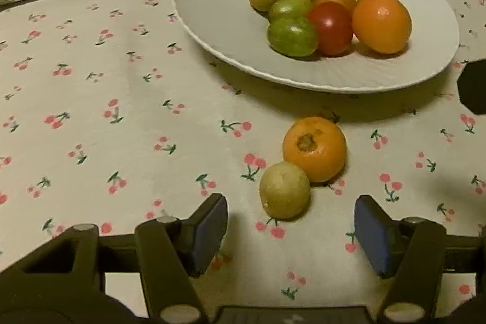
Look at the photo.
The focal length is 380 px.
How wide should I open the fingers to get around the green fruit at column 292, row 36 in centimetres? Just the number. 3.2
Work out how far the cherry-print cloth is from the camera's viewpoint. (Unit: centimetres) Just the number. 20.7
